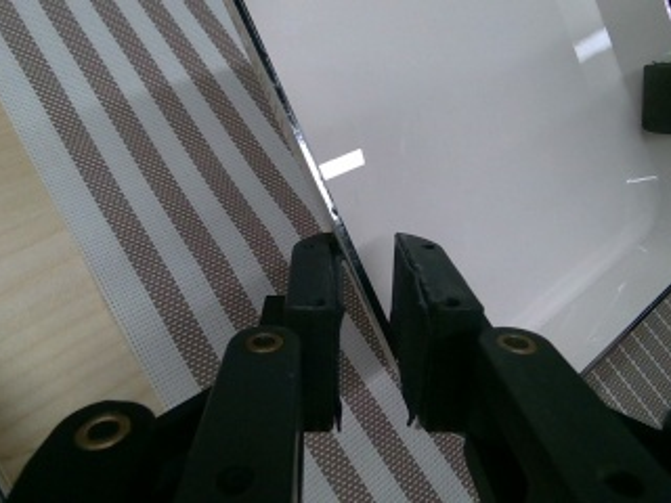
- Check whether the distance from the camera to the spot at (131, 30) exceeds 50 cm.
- No.
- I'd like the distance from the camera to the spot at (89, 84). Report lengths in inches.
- ~8.2 in.
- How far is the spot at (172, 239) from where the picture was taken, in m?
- ~0.190 m.
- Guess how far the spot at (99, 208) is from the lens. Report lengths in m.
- ~0.186 m.
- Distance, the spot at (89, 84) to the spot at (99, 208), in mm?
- ~67 mm.
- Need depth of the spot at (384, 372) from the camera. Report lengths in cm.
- ~19.3 cm.
